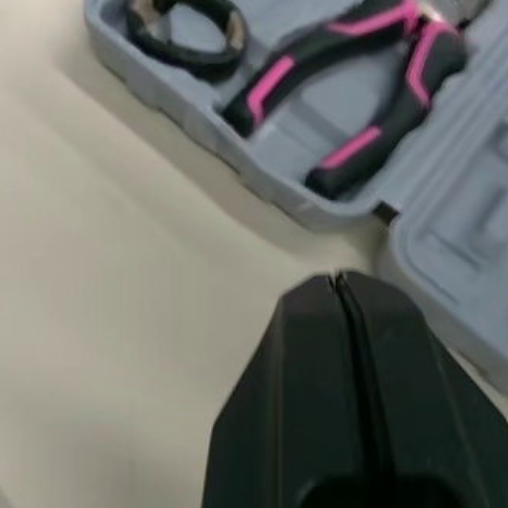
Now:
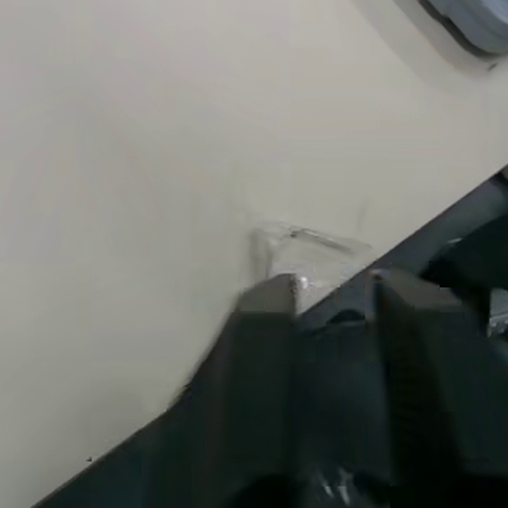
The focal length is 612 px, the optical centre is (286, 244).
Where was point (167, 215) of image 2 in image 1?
out of view
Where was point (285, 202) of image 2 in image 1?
out of view
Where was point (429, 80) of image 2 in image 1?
out of view
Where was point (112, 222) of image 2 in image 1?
out of view
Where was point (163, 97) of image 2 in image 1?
out of view
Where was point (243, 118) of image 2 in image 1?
out of view
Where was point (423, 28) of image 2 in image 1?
out of view
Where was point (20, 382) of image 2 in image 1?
out of view
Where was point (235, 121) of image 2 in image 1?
out of view
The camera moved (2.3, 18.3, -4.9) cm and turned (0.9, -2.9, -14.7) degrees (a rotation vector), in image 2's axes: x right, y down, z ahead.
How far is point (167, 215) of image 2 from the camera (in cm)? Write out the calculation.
Same point in image 1: out of view, so can't triangulate
Estimated depth: about 17.0 cm
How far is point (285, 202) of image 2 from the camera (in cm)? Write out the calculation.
Same point in image 1: out of view, so can't triangulate
Estimated depth: about 18.4 cm
